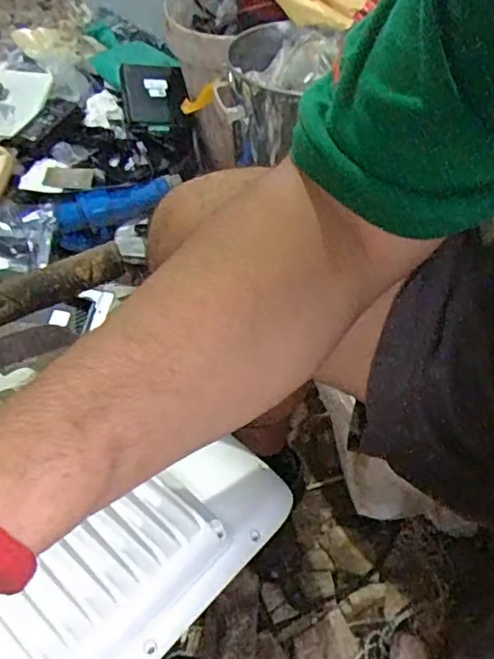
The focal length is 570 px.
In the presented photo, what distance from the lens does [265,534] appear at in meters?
0.373

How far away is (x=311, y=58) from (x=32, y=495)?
795 millimetres

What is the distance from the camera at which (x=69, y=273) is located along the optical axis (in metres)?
0.506

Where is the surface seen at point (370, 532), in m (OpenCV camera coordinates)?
(0.164, 0.268, 0.750)

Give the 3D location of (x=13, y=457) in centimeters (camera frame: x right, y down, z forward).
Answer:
(-8.0, 4.4, 20.8)

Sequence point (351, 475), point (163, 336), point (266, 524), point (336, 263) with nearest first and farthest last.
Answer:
point (163, 336) → point (336, 263) → point (266, 524) → point (351, 475)

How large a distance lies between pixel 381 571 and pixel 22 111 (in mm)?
1074

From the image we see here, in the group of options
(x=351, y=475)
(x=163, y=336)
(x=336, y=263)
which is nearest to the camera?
(x=163, y=336)

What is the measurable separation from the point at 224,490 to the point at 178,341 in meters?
0.168

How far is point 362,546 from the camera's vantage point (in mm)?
739

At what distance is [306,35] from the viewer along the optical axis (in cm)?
89.0

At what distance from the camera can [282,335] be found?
0.281 metres

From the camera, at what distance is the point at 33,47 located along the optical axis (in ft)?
4.101

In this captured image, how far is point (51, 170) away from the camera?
43.97 inches

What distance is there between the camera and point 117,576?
0.315 meters

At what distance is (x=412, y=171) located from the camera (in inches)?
10.39

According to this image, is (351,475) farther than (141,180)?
No

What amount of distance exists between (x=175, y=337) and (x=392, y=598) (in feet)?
1.912

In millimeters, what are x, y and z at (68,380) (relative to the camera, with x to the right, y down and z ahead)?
(-69, 20, 232)

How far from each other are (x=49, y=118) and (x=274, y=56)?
0.497 m

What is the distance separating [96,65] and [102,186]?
32.0cm

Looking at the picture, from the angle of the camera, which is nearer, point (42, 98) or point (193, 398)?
point (193, 398)

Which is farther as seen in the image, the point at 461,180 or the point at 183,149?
the point at 183,149
